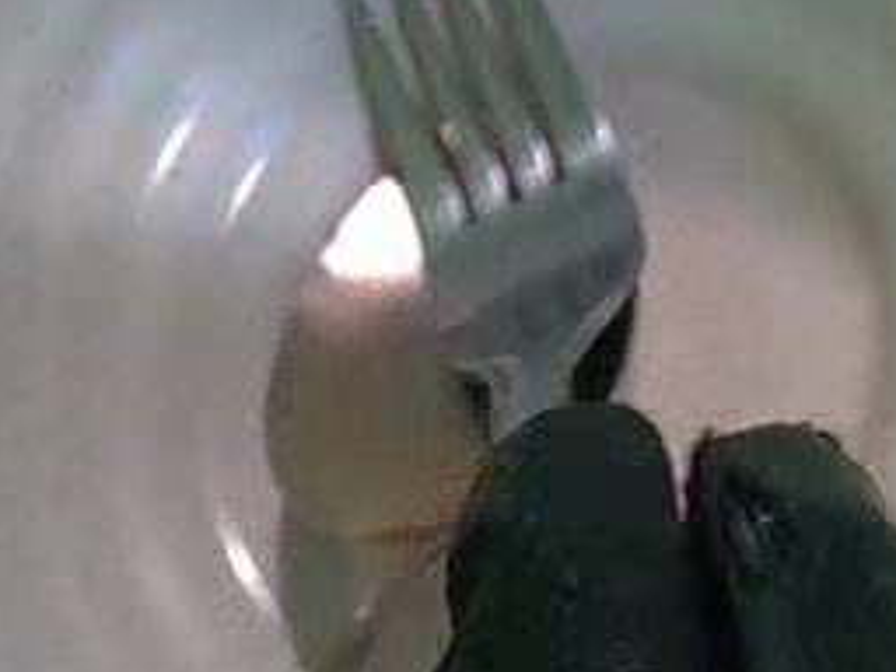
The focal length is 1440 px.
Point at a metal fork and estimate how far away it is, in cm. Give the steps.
Location: (491, 134)
Edge pixels: (406, 192), (610, 127)
Size in the image = sqrt((610 - 406)**2 + (192 - 127)**2) = 214 px
Real size ~ 2.6 cm
Distance from the camera = focal length * real size / size in the image = 1440 * 2.6 / 214 = 17.5 cm
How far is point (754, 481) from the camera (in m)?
0.083
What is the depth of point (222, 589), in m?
0.171
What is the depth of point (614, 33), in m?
0.167
